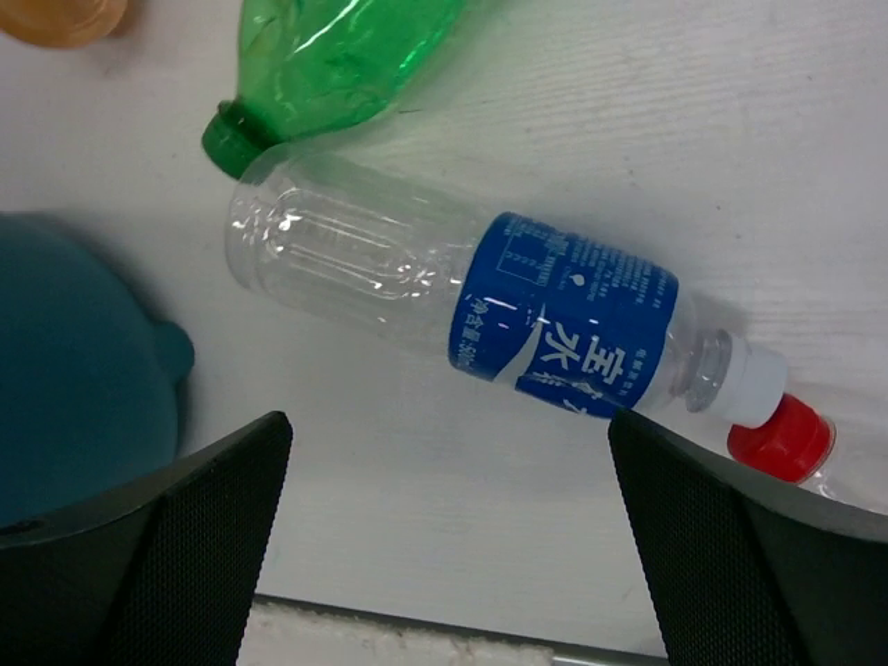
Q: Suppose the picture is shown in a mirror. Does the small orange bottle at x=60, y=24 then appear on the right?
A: yes
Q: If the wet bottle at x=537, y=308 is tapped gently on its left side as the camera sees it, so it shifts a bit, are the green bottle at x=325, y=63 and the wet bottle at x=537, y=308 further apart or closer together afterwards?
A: further apart
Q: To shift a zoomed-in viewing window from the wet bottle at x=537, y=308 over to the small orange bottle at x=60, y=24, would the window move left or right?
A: left
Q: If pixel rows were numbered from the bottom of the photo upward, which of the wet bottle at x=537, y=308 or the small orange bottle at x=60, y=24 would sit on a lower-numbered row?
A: the wet bottle
